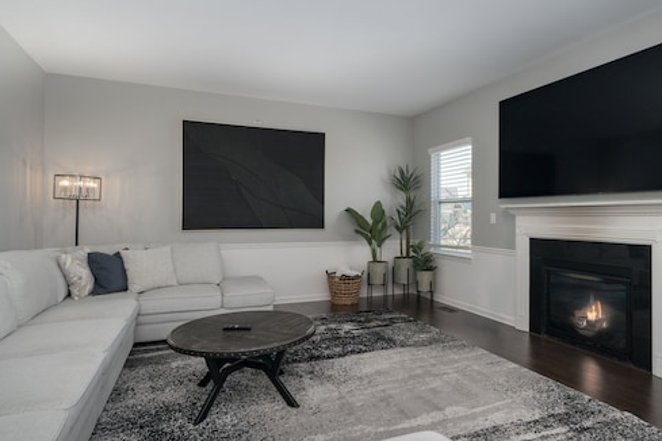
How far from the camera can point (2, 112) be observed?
11.6ft

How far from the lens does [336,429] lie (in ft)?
7.22

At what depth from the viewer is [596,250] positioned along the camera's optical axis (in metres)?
3.25

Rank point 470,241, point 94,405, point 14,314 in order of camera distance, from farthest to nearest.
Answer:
point 470,241 → point 14,314 → point 94,405

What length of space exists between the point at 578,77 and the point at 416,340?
2.73m

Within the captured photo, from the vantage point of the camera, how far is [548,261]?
3.68 m

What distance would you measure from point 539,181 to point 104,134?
4647mm

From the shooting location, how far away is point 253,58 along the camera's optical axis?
400 centimetres

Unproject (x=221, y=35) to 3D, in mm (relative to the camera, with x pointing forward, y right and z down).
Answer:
(3508, -904, -1551)

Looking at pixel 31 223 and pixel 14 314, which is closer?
pixel 14 314

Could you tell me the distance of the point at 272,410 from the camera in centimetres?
244

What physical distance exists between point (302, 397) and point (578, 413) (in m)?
1.63

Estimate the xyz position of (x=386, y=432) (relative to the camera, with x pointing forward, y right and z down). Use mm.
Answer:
(2156, 301, 1121)

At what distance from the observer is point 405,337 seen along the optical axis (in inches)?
148

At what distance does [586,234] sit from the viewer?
10.9ft

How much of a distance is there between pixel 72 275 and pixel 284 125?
294 cm

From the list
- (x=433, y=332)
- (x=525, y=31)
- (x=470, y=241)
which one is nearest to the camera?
(x=525, y=31)

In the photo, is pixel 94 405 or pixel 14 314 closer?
pixel 94 405

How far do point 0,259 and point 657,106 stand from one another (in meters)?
4.60

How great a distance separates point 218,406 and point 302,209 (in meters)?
3.25

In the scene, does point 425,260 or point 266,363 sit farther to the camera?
point 425,260

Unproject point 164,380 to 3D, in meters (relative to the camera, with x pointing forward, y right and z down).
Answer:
(2.92, -1.12, 1.09)

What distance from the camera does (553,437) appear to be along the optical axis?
6.52ft
